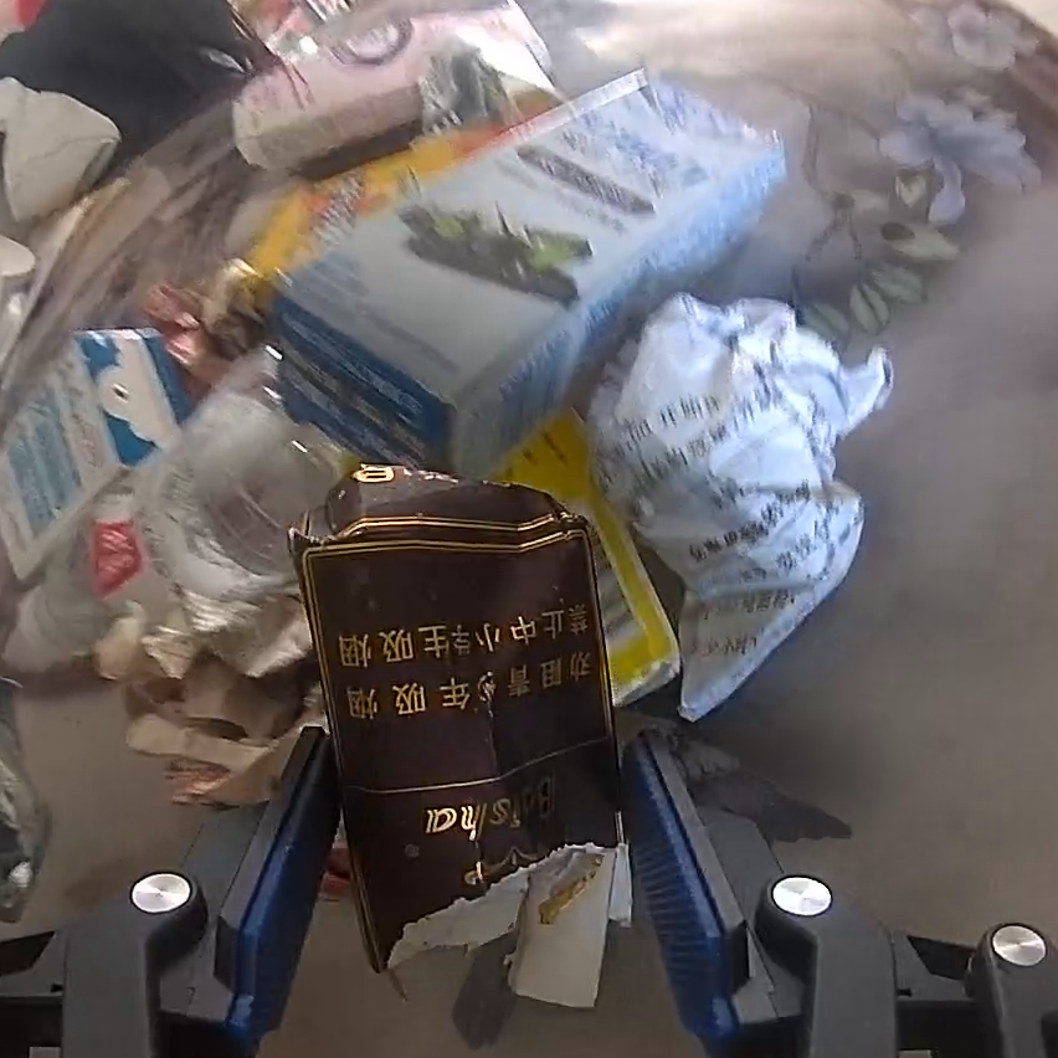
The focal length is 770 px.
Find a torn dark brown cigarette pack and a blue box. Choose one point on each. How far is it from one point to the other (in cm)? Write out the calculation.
Torn dark brown cigarette pack: at (467, 671), depth: about 10.5 cm
Blue box: at (517, 273), depth: about 13.8 cm
Gap in the image plane: about 7.0 cm
Depth gap = 13.8 - 10.5 = 3.3 cm
Distance = sqrt(gap in the image plane^2 + depth gap^2) = sqrt(7.0^2 + 3.3^2) = 7.7 cm
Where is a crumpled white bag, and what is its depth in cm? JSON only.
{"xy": [740, 447], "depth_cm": 12.3}
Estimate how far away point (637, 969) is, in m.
0.136
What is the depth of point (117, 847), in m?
0.222
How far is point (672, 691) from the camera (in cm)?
16.1
